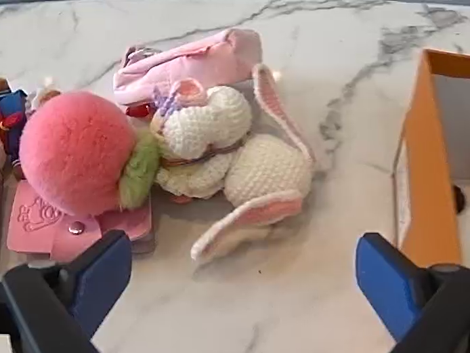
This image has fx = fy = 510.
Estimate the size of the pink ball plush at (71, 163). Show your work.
True size ≈ 7.6 cm
Edge pixels: (60, 209), (90, 92)
Apparent size = sqrt((90 - 60)^2 + (209 - 92)^2) = 121 px
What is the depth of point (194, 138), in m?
0.305
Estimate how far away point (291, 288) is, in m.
0.307
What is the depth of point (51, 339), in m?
0.067
